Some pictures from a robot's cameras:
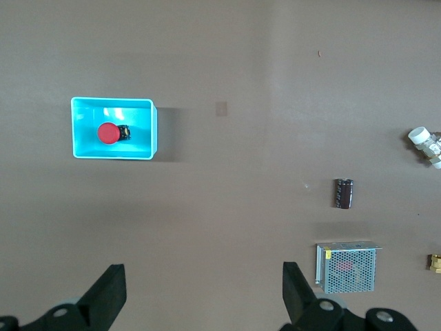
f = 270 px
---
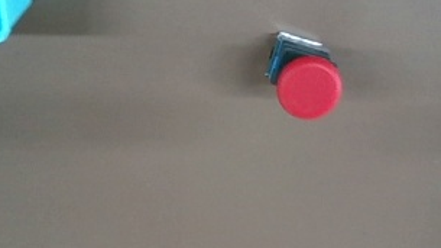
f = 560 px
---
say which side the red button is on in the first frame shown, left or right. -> Left
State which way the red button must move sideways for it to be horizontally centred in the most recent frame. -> Left
